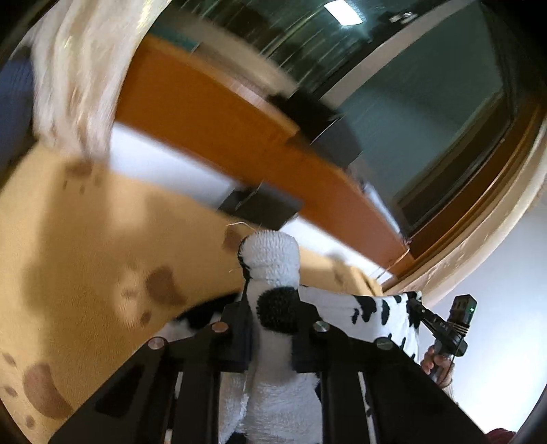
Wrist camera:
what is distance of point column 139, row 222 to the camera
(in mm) 194
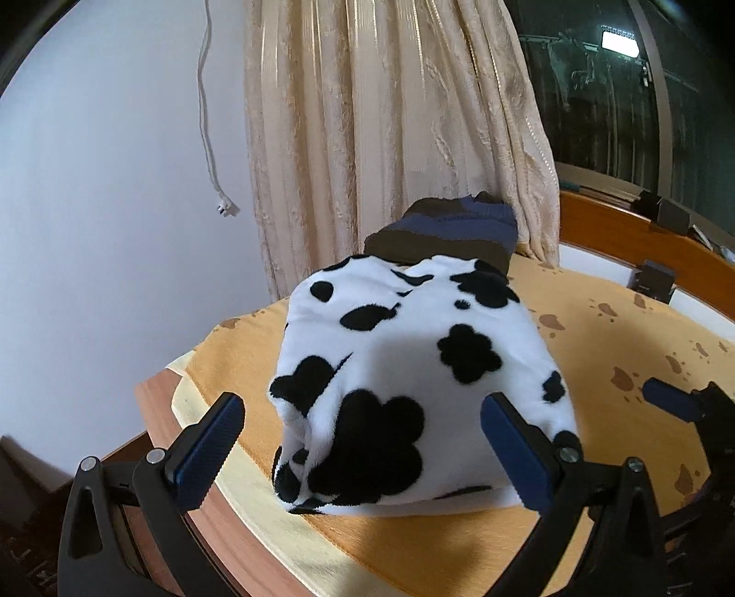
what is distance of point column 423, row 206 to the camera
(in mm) 579
